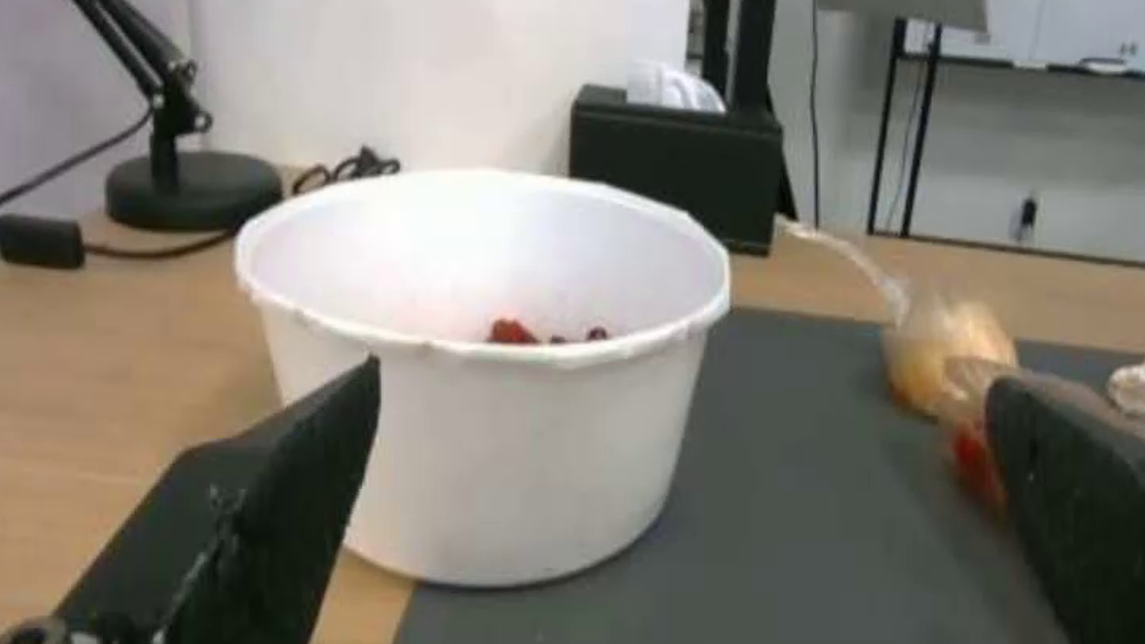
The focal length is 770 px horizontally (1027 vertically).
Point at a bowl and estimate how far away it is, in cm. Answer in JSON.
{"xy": [502, 353], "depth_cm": 28.1}
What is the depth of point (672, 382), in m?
0.332
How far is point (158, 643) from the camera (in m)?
0.073
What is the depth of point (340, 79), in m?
0.849
